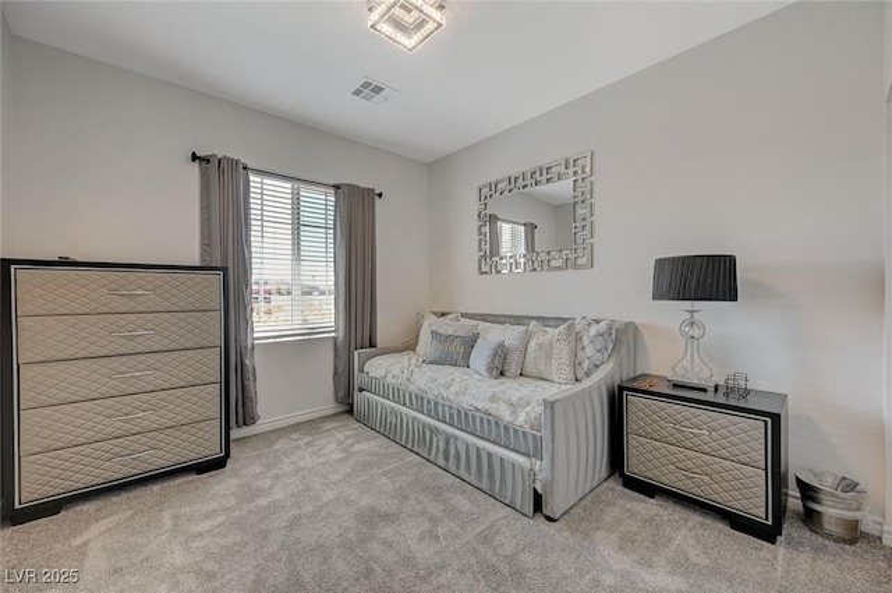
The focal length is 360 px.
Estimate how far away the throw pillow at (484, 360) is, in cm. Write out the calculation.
Edge pixels: (491, 339), (483, 376)
True span ≈ 28.7 cm
Apparent span = sqrt((491 - 483)^2 + (376 - 339)^2) = 38 px
Distance = focal length * true span / apparent span = 360 * 28.7 / 38 = 271.9 cm
